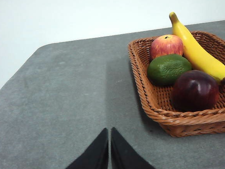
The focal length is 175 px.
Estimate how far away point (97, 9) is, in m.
0.649
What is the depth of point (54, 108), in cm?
34.2
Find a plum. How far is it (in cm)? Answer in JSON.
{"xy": [195, 90], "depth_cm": 24.1}
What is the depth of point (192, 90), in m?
0.242
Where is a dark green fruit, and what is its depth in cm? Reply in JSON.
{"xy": [168, 69], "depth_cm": 31.3}
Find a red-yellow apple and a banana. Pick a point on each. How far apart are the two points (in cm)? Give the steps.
Red-yellow apple: at (166, 45), depth ≈ 35.8 cm
Banana: at (197, 51), depth ≈ 35.4 cm
Offset in the image plane ≈ 6.3 cm
Depth offset = 35.8 − 35.4 = 0.4 cm
Distance = √(offset in the image plane² + depth offset²) = √(6.3² + 0.4²) = 6.3 cm
